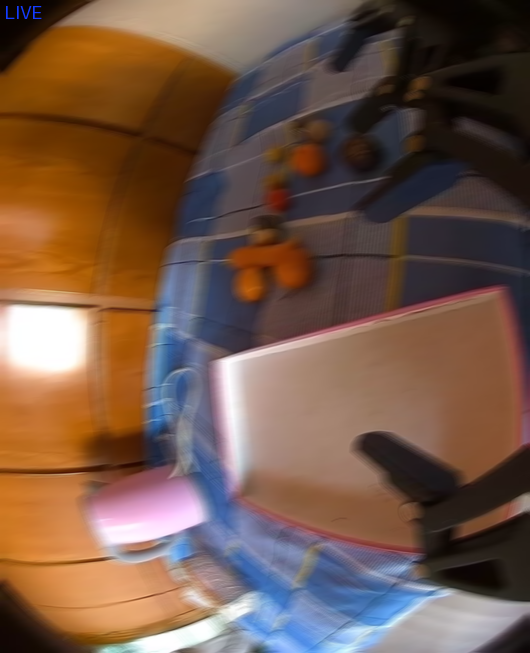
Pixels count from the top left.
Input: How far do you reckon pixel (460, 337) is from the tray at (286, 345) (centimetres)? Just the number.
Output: 15.0
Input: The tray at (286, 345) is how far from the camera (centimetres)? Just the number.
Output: 23.3
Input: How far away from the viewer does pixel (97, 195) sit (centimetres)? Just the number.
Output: 34.9
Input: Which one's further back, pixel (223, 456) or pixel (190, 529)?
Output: pixel (190, 529)
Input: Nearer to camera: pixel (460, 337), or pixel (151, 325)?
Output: pixel (460, 337)
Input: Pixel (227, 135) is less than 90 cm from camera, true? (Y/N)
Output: Y
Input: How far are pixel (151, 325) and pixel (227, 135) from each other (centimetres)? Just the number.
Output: 43.8
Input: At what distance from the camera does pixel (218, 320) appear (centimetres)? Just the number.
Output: 35.4
